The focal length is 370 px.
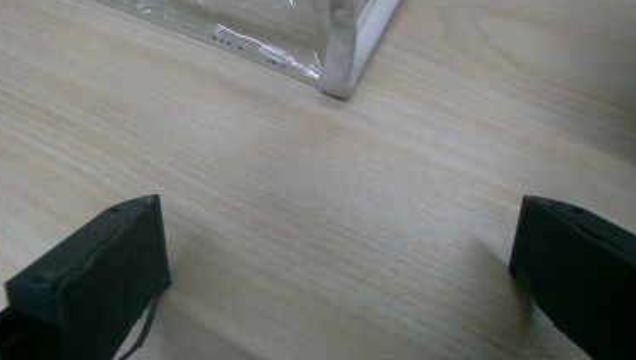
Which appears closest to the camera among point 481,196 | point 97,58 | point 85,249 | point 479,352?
point 85,249

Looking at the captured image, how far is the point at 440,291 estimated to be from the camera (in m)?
0.100

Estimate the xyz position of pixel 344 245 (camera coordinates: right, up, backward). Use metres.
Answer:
(0.007, -0.019, -0.105)

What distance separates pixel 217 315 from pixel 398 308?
4.8 centimetres

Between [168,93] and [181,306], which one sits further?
[168,93]

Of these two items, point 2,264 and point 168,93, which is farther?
point 168,93

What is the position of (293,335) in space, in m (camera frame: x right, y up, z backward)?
(-0.006, -0.040, -0.093)

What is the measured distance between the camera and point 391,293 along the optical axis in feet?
0.326

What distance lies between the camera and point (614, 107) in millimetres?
132

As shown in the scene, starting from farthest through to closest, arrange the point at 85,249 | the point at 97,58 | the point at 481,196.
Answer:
the point at 97,58 > the point at 481,196 > the point at 85,249

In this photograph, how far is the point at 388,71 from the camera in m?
0.137

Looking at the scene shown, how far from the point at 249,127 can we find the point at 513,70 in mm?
100

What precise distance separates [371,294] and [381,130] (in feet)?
0.178

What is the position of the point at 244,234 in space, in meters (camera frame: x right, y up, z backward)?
(-0.021, -0.016, -0.106)

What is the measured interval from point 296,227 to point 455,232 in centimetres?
4.6

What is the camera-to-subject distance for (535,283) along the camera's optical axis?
0.273ft

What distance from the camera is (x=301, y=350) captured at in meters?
0.092

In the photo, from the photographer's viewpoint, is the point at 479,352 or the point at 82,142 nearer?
the point at 479,352

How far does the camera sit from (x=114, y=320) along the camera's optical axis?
0.208 feet

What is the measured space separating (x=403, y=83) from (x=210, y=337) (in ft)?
0.342

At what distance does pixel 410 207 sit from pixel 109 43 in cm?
12.9

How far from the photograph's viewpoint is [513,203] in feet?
0.371

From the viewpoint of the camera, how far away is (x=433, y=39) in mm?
146
